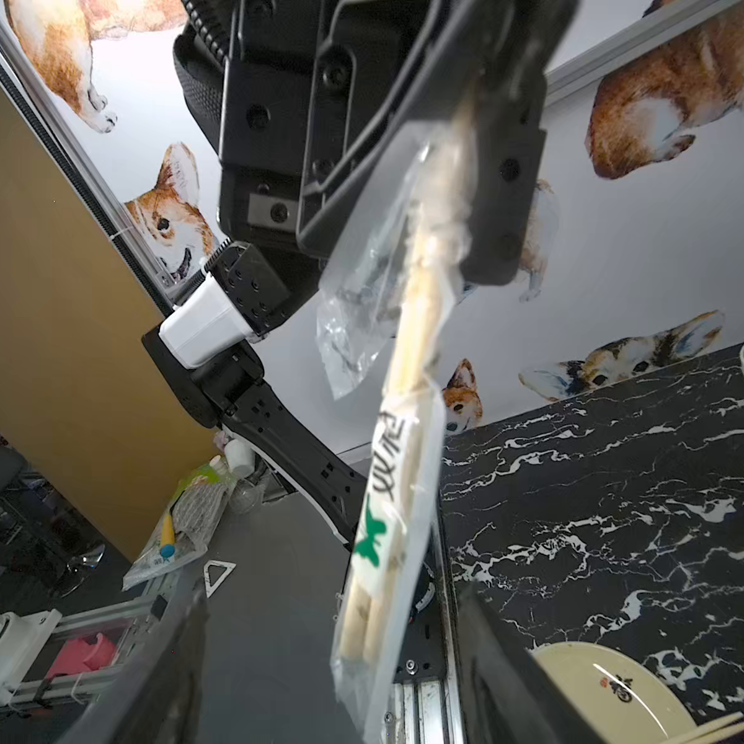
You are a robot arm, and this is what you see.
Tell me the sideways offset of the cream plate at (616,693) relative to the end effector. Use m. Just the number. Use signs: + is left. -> -0.249
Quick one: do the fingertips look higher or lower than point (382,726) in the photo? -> higher
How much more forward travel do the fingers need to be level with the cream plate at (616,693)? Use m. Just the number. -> 0.151
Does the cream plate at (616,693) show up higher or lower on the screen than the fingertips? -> lower
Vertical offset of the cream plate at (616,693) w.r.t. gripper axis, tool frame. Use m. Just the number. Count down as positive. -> +0.307
